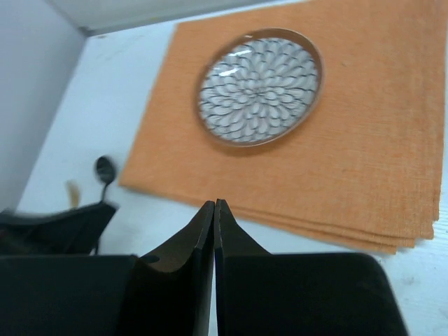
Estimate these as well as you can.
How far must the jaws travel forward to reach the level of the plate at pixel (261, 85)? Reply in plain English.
The forward distance from the fingertips along the gripper's pointing direction to the plate at pixel (261, 85) is 12.0 inches.
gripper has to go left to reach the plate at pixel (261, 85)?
no
